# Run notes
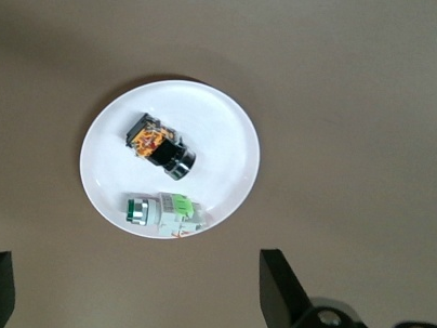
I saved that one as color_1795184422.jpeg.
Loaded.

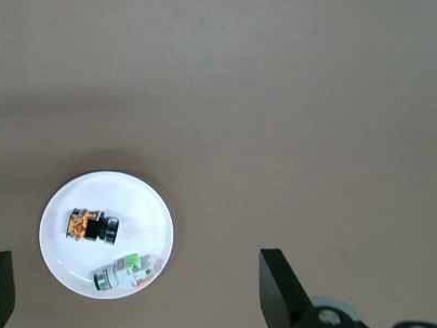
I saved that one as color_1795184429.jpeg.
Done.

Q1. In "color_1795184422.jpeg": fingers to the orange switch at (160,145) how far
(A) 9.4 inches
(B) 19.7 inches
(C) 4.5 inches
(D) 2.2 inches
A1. A

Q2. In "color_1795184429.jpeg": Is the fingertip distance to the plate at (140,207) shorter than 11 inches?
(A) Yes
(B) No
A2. B

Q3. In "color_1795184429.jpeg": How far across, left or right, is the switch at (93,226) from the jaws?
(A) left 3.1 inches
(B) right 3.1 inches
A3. A

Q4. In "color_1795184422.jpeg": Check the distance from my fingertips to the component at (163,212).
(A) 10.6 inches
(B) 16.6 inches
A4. A

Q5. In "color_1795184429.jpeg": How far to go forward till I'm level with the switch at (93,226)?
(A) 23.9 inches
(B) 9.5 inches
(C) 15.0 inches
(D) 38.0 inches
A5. C

